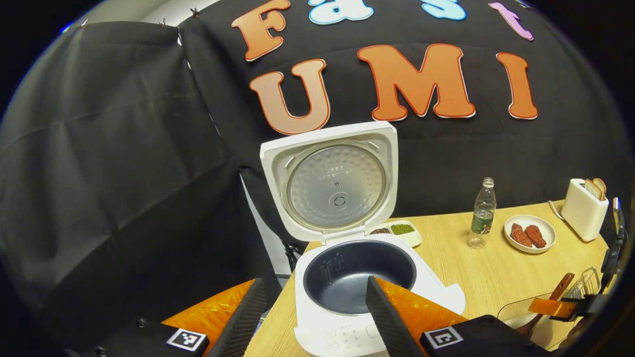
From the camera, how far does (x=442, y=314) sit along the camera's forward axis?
0.076 metres

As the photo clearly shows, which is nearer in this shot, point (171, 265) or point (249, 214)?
point (171, 265)

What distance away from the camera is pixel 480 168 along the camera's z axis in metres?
0.600

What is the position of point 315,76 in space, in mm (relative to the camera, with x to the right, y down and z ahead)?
(-5, -404, 675)

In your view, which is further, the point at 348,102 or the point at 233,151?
the point at 233,151

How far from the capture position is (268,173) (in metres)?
0.361

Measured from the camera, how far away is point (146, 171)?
0.506 meters

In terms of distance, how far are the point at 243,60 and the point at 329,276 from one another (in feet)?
3.053

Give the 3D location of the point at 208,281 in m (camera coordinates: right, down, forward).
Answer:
(-0.424, 0.446, 0.672)

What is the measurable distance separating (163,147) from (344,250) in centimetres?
67.2

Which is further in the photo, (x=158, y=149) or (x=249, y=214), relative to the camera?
(x=249, y=214)

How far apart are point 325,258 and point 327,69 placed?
0.653m

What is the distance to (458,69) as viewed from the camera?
19.00 inches

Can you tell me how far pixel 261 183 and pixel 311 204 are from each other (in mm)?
662

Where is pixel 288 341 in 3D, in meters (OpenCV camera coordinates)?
(-0.057, 0.379, 0.322)

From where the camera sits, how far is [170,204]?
0.574 metres

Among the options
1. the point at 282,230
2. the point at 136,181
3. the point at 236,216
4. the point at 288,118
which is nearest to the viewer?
the point at 136,181

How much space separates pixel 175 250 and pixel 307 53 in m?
0.878

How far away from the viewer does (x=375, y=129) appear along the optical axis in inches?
13.14

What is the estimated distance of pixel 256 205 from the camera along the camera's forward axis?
107.0 cm

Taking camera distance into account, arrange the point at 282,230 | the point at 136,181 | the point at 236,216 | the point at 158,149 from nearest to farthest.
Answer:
the point at 136,181, the point at 158,149, the point at 236,216, the point at 282,230

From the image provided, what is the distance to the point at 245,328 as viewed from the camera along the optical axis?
8.5cm

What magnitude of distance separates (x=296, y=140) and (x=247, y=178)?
74.7 cm
